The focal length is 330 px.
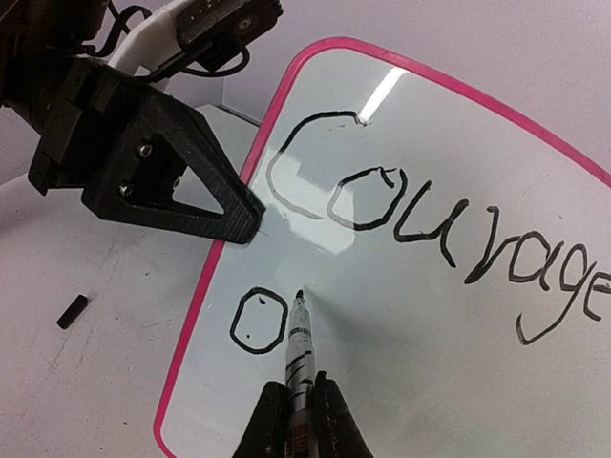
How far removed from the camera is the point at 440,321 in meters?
0.14

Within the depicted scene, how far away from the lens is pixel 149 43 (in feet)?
0.45

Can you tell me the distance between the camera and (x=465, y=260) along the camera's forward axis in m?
0.14

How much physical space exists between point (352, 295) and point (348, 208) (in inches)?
1.58

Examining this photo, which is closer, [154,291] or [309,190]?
[309,190]

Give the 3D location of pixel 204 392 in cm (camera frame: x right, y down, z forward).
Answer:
(-5.5, 9.6, 17.2)

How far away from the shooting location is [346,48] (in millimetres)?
139

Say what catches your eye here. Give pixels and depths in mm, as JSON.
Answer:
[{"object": "black marker", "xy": [298, 348], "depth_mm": 107}]

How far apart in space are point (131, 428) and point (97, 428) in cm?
3.1

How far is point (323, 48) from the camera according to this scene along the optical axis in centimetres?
14.1

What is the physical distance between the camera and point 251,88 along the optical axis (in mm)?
684

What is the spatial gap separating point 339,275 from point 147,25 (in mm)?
156

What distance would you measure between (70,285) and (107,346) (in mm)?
95

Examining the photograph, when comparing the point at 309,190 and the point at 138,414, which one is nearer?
the point at 309,190

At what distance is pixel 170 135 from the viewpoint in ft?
0.45

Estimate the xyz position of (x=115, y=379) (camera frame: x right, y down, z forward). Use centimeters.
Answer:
(-16.7, 13.6, 24.6)

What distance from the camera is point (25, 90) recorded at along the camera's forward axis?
13.7 centimetres

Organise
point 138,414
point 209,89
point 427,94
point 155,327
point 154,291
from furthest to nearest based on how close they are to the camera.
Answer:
1. point 209,89
2. point 154,291
3. point 155,327
4. point 138,414
5. point 427,94
